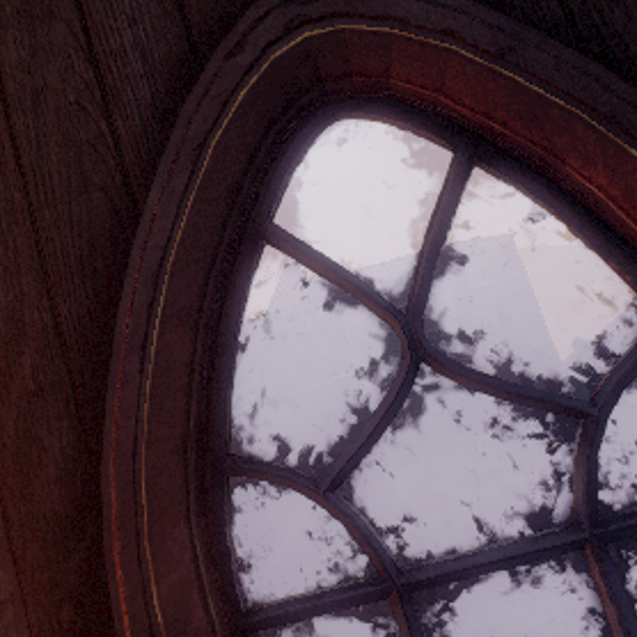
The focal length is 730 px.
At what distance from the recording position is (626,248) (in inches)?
46.6

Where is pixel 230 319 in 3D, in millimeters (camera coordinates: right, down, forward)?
(-161, 1, 1278)

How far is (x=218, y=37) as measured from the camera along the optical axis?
52.8 inches

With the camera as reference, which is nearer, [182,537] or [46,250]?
[182,537]

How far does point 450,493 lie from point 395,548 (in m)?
11.4

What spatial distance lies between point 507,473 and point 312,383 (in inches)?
521

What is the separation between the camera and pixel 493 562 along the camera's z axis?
3.80 ft

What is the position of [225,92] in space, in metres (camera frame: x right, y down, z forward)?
(-0.16, -0.39, 1.23)

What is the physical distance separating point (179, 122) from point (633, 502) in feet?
30.1

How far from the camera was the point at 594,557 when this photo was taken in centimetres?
114

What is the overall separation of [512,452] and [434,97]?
396 inches

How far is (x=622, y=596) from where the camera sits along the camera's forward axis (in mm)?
1131

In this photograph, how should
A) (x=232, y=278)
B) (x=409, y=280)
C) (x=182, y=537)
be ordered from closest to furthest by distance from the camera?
1. (x=182, y=537)
2. (x=232, y=278)
3. (x=409, y=280)

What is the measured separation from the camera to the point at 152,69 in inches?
53.4

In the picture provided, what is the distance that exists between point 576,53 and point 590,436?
58 centimetres

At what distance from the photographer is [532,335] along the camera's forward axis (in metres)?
40.2

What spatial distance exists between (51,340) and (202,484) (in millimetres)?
395

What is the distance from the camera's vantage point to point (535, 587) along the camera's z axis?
8.87 metres

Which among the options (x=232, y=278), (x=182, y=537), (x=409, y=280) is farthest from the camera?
(x=409, y=280)

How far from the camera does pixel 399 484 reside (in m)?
21.2

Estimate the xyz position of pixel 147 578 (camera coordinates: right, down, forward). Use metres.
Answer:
(-0.28, 0.42, 1.16)

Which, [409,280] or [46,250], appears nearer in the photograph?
[46,250]
